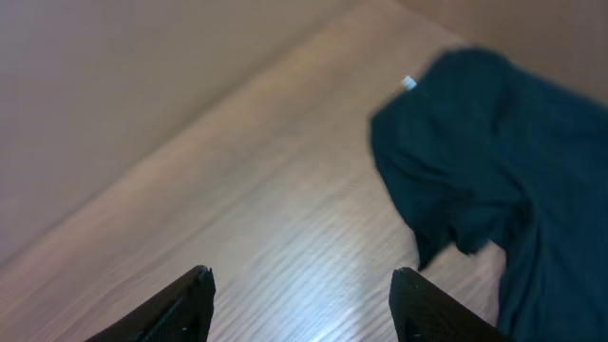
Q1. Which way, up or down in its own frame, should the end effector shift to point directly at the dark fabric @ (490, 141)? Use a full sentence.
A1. To aim directly at the dark fabric @ (490, 141), the end effector must shift, in its own frame, down.

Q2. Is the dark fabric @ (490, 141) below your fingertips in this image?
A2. Nope.

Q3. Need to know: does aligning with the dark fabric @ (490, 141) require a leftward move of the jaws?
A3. Nope.

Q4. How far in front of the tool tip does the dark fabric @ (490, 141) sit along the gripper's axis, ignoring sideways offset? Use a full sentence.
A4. For the fingertips to be even with the dark fabric @ (490, 141), the arm must advance 31.5 cm.

